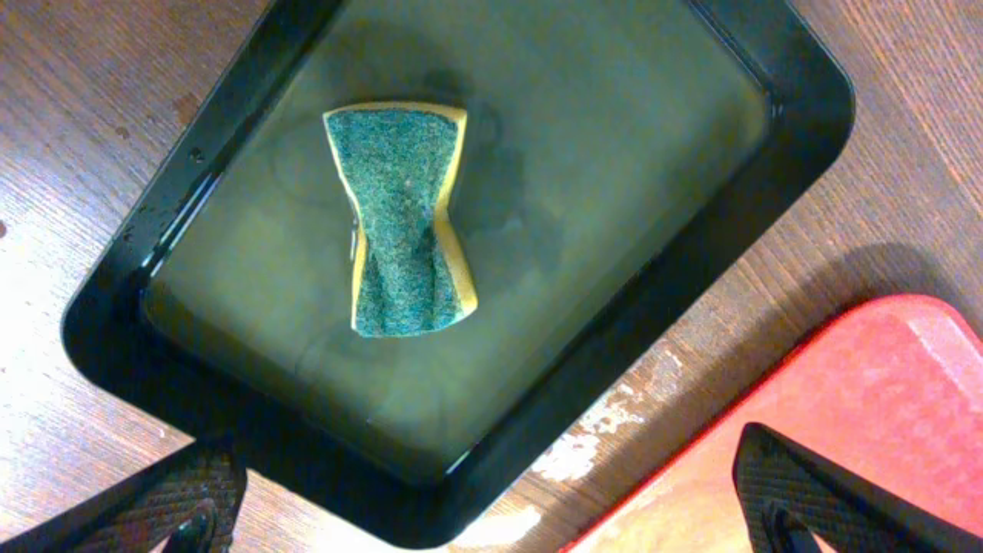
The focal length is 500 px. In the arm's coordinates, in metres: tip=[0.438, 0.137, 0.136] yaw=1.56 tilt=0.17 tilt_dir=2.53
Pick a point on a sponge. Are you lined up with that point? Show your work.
Sponge: pixel (397, 139)
Going straight down, the gripper lands at: (462, 273)
Gap right in the image ≈ -0.024 m
Gap up in the image ≈ 0.054 m
Image right, in the arm's axes = (cos(yaw), sin(yaw)) = (cos(1.56), sin(1.56)) = (0.011, 1.000)
Image up, in the arm's axes = (-sin(yaw), cos(yaw)) = (-1.000, 0.011)
Move = gap right × image right + gap up × image up = -0.024 × (0.011, 1.000) + 0.054 × (-1.000, 0.011) = (-0.054, -0.023) m
Goal = tip + move = (0.438, 0.137) + (-0.054, -0.023) = (0.384, 0.114) m
Length of the move = √((-0.054)² + (-0.023)²) = 0.059 m
Lined up (within 0.02 m)? 0.059 ≥ 0.02, so no
